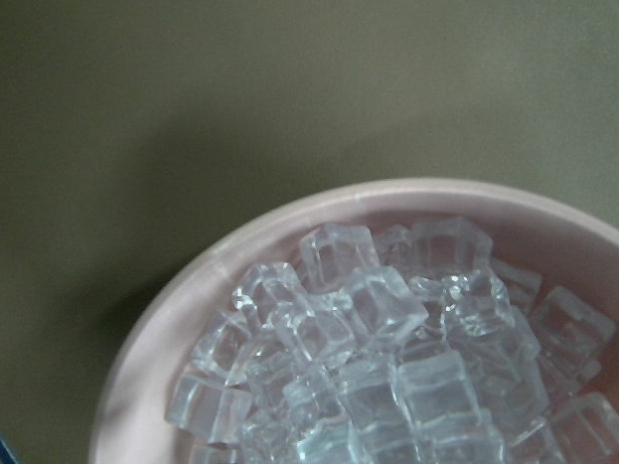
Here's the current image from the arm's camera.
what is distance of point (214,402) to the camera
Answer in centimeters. Point (214,402) sits about 18.5cm away.
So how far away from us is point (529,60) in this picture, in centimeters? Close to 20.6cm.
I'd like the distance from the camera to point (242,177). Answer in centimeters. The camera is 22.4cm from point (242,177).
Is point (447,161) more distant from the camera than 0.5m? no
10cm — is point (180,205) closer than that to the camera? no
